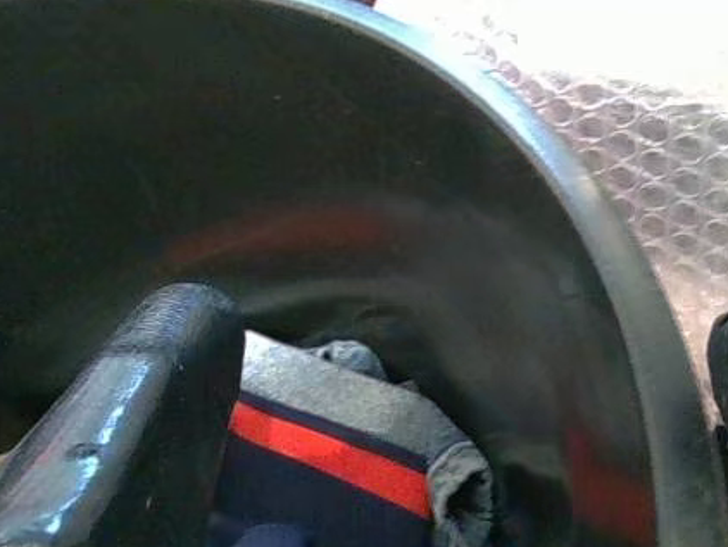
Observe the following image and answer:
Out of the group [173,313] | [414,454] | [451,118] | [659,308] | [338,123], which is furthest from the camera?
[414,454]

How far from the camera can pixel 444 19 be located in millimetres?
202

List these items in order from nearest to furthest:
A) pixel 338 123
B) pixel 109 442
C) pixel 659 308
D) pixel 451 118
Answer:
pixel 109 442
pixel 659 308
pixel 451 118
pixel 338 123

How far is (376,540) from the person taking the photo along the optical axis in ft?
0.824

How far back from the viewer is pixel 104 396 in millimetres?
70

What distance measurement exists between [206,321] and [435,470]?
18.1 centimetres

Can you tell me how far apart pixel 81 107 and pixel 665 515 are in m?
0.203

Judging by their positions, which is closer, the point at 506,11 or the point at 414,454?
the point at 506,11

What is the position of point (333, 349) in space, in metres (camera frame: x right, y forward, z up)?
(-0.013, 0.306, -0.033)

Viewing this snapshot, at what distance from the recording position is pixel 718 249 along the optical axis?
0.541ft

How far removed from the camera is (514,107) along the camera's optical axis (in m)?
0.150

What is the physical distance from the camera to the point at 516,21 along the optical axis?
0.184 meters

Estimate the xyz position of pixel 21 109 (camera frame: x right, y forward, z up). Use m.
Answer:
(-0.106, 0.223, 0.051)

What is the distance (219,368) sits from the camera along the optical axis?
0.286ft

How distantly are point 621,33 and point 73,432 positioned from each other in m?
0.152

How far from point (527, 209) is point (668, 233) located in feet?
0.149

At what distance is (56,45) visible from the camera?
20.3 centimetres

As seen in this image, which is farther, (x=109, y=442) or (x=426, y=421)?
(x=426, y=421)

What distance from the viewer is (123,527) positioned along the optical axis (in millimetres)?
64

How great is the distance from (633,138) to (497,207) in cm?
3.9

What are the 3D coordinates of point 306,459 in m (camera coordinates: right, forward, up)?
(-0.022, 0.279, -0.073)

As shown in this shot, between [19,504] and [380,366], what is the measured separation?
242mm

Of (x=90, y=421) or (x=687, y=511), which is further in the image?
(x=687, y=511)
